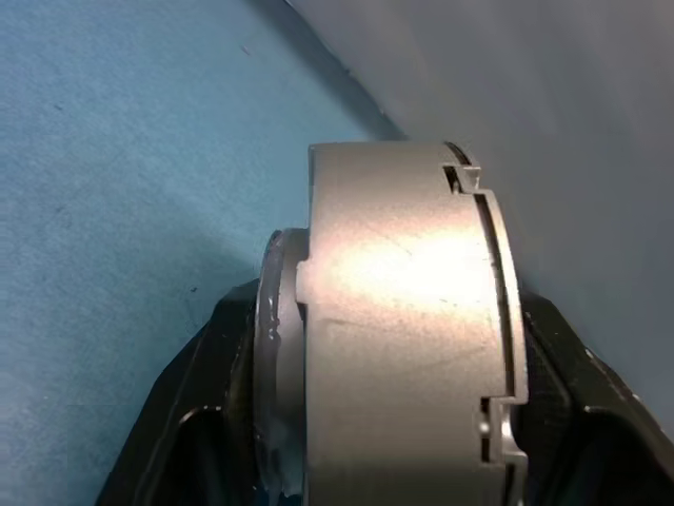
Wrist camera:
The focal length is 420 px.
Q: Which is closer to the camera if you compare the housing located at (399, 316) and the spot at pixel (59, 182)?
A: The housing located at (399, 316)
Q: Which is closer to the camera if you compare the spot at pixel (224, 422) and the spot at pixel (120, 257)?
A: The spot at pixel (224, 422)
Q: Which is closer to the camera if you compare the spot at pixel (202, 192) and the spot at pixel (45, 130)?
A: The spot at pixel (45, 130)
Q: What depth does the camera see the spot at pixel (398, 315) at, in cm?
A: 6.2 cm
